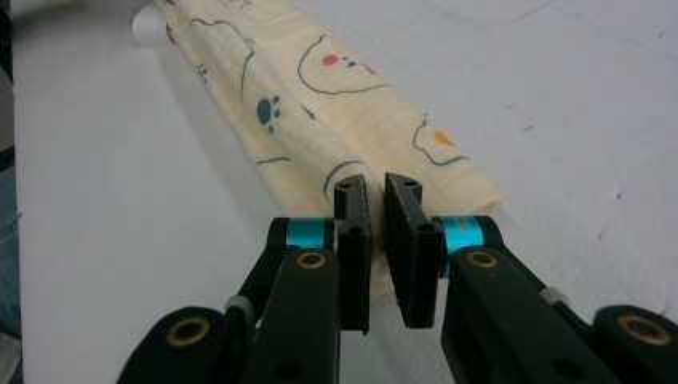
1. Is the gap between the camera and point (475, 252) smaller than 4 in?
yes
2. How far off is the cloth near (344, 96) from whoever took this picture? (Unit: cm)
16.2 cm
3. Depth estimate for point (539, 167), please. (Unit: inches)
5.4 in
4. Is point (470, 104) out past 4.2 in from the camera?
yes
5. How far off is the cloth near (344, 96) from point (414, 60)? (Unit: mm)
53 mm
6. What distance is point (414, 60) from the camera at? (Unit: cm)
18.7 cm
